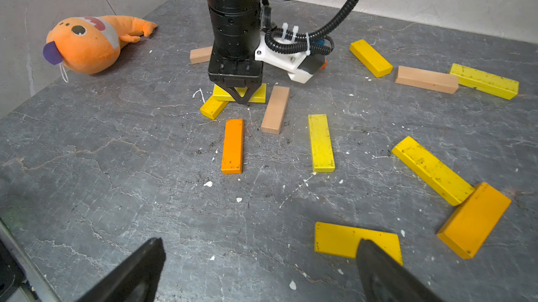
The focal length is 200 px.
nearer to end effector the yellow block located at 424,163 vs the orange block located at 232,157:
orange block
fingers to the tan block located at 272,121 forward along the approach axis (mm):
239
the tan block located at 272,121 left-right relation to gripper:
right
